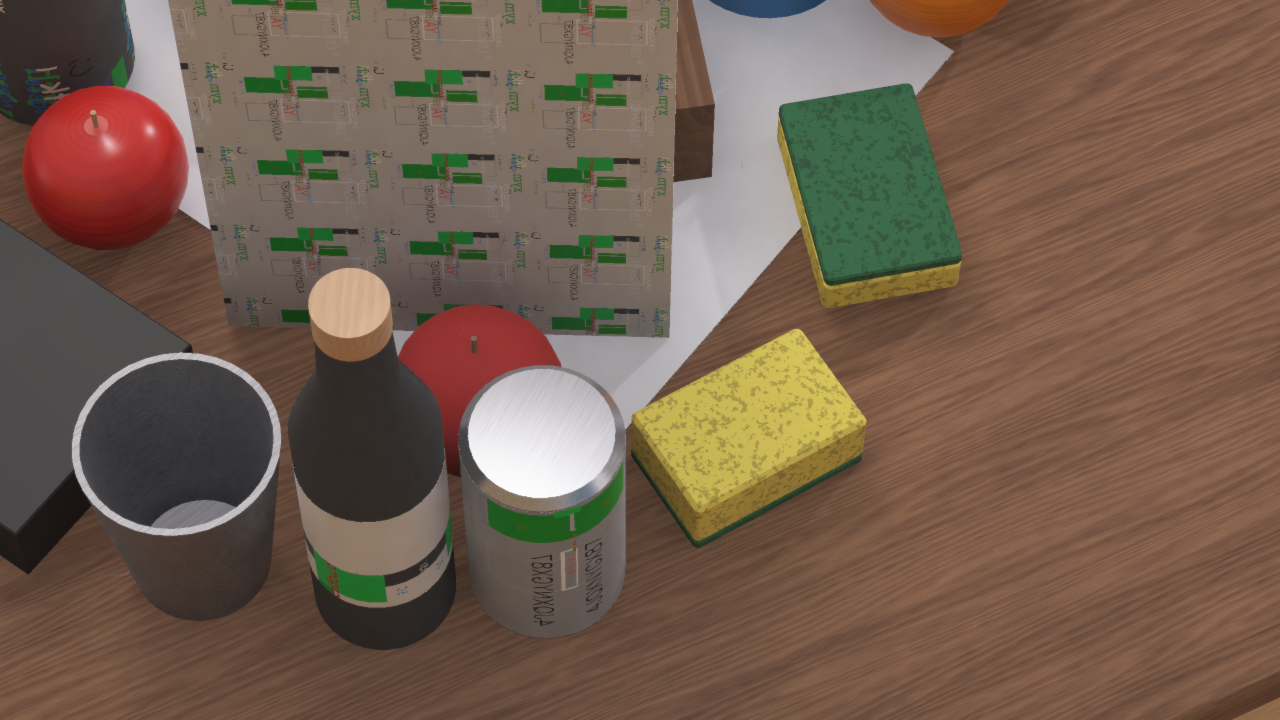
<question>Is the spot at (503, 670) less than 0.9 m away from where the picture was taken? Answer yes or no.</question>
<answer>no</answer>
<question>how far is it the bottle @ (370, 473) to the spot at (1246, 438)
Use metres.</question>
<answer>0.4 m</answer>
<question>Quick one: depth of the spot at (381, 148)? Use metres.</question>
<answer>1.4 m</answer>
